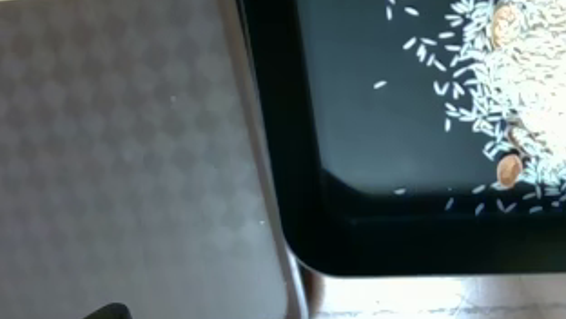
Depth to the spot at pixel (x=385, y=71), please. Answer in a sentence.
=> The spot at pixel (x=385, y=71) lies at roughly 10.3 inches from the camera.
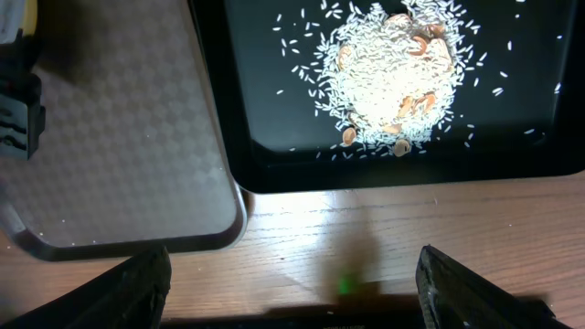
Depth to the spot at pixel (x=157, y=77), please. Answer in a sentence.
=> The spot at pixel (x=157, y=77) lies at roughly 10.4 inches from the camera.
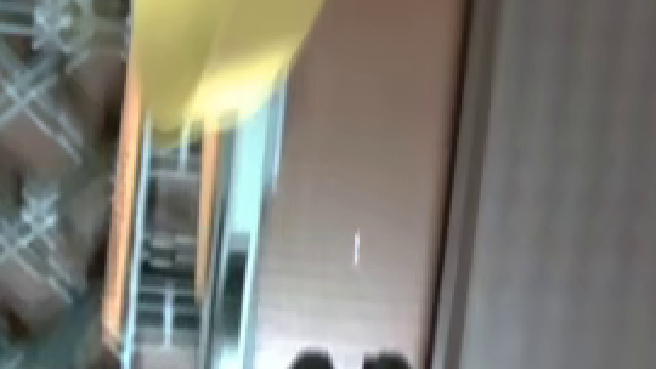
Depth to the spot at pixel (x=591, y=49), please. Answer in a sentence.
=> The spot at pixel (x=591, y=49) lies at roughly 12.2 inches from the camera.
